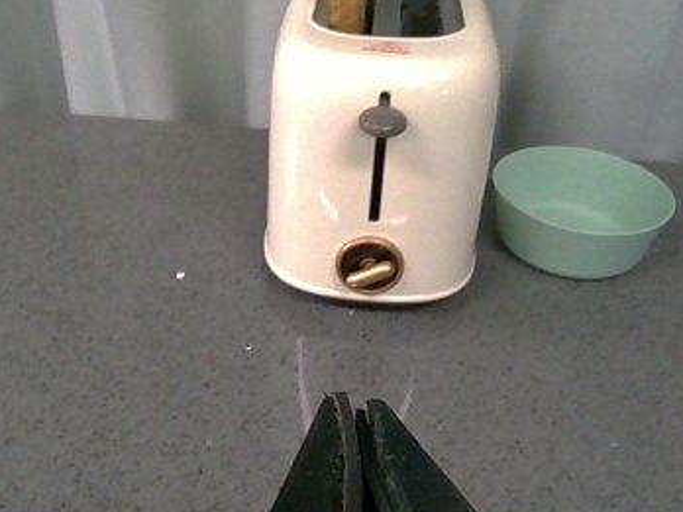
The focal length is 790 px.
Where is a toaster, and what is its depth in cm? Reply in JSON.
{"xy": [385, 110], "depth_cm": 39.1}
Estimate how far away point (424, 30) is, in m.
0.469
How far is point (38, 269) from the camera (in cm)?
53.0
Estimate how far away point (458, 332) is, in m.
0.475
